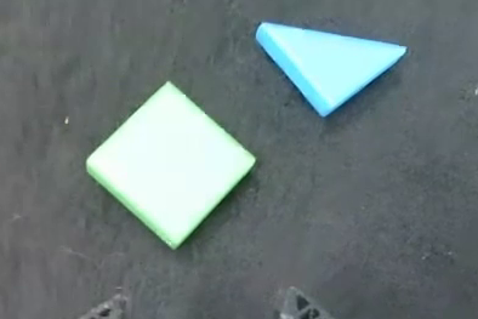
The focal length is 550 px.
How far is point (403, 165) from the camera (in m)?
0.175
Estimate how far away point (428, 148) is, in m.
0.177
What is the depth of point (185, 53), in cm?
17.3
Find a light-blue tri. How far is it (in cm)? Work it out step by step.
Position in the image: (331, 58)
Edges: (318, 113), (332, 33)
Size in the image = √((332 - 318)² + (113 - 33)²) = 81 px
Physical size ≈ 2.5 cm
Depth = focal length × physical size / size in the image = 550 × 2.5 / 81 = 17.0 cm
